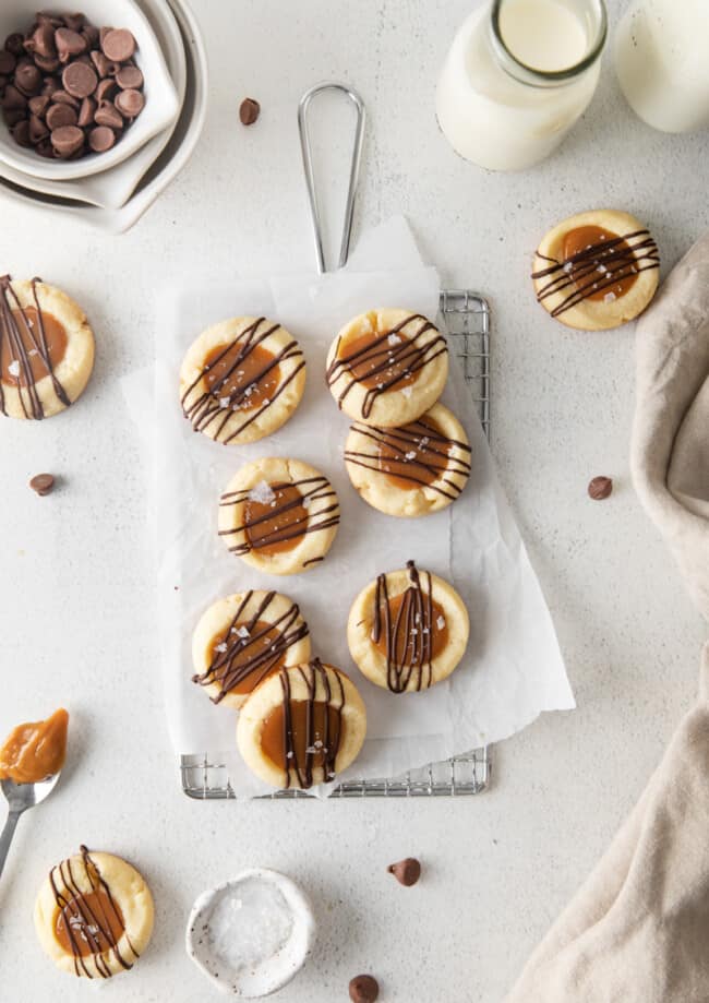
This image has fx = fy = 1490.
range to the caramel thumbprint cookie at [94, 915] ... 601 millimetres.
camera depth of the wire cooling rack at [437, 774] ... 614 millimetres.
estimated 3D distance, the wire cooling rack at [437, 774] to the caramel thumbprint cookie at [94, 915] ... 150 millimetres.
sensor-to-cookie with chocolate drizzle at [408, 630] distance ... 595 millimetres.
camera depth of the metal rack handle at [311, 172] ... 613 millimetres.
